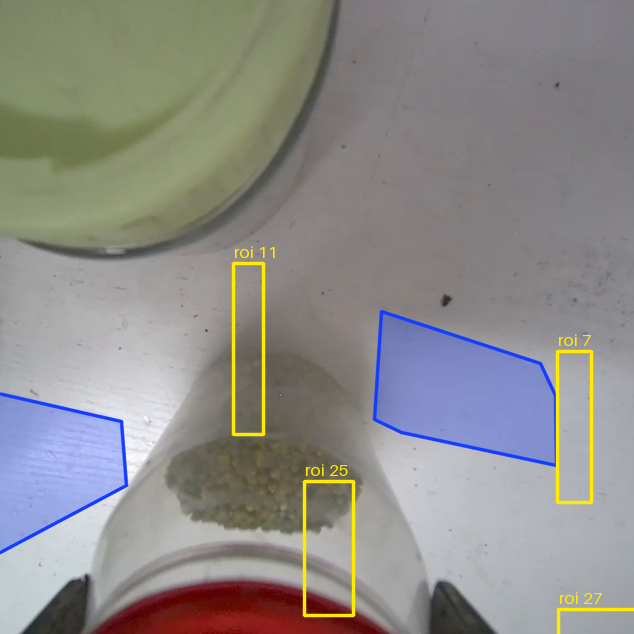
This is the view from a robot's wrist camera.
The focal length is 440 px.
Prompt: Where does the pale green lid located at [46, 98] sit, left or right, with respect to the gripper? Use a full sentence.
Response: In this image, the pale green lid located at [46, 98] sits on the gripper's left.

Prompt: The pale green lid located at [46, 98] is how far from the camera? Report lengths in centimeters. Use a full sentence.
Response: From the lens, the pale green lid located at [46, 98] is about 6.4 cm away.

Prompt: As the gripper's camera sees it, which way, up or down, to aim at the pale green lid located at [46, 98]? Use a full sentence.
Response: Per the wrist feed, pointing the jaws at the pale green lid located at [46, 98] needs a move up.

